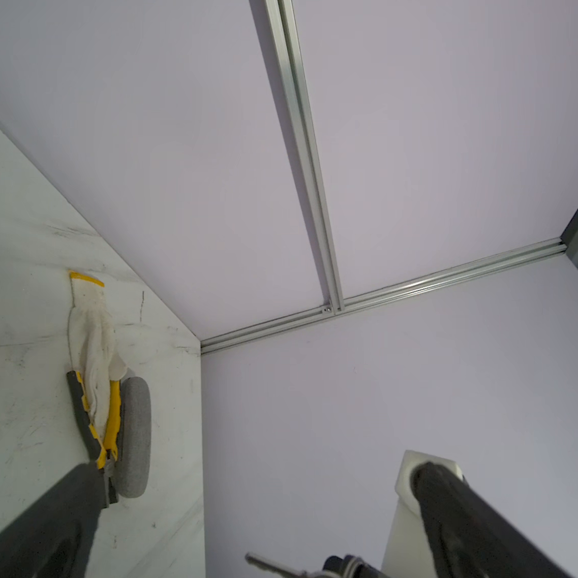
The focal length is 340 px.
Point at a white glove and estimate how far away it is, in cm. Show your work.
Position in the image: (95, 359)
Edge pixels: (71, 361), (115, 348)
Span in the image = √((115 − 71)² + (361 − 348)²) = 46 px
True span ≈ 7.1 cm
Distance from the camera = focal length × true span ÷ span in the image = 340 × 7.1 ÷ 46 = 52.5 cm
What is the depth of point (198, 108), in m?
0.486
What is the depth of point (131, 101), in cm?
46.9
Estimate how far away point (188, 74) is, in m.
0.453
